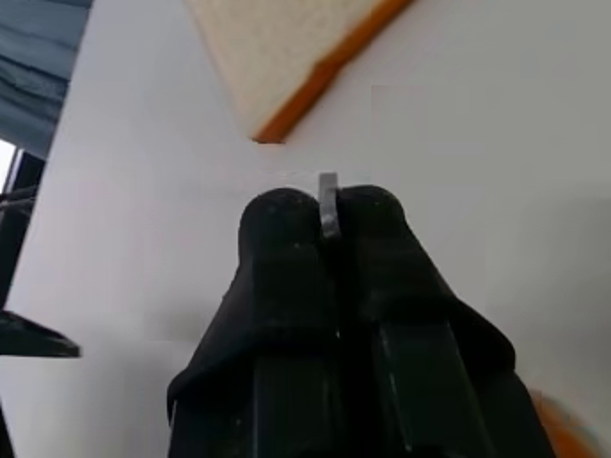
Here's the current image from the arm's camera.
> What's the z-distance of point 347,233 from the camera?
A) 139 mm
B) 35 mm
C) 88 mm
D) 56 mm
C)
> What is the depth value of point 258,173?
A) 91 mm
B) 184 mm
C) 129 mm
D) 262 mm
D)
> At what distance from the camera does point 471,47 appear?
A) 96 mm
B) 319 mm
C) 53 mm
D) 175 mm
D)
